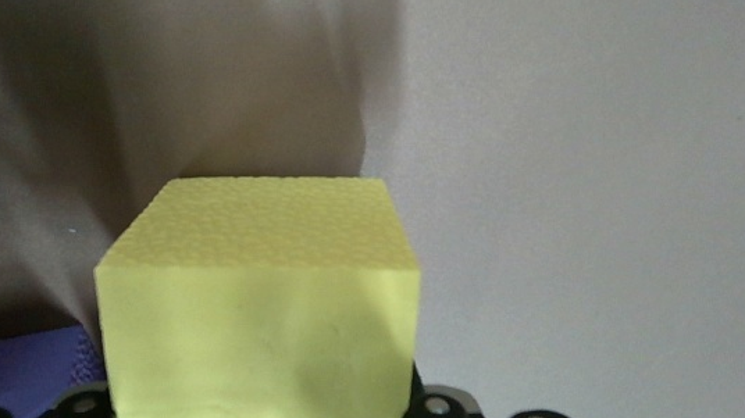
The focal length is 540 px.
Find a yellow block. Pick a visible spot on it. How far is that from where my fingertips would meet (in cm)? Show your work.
Where the fingertips would meet: at (274, 373), depth ≈ 16.4 cm
Yellow block: at (259, 296), depth ≈ 10.1 cm
Forward = object depth − fingertip depth = 10.1 − 16.4 = -6.3 cm
Right of the fingertips ≈ 0.1 cm
Down from the fingertips ≈ -3.8 cm
Distance = √(forward² + right² + down²) = √((-6.3)² + 0.1² + (-3.8)²) = 7.4 cm
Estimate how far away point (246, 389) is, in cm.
10.8
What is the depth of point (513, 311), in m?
0.217
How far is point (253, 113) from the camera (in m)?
0.148
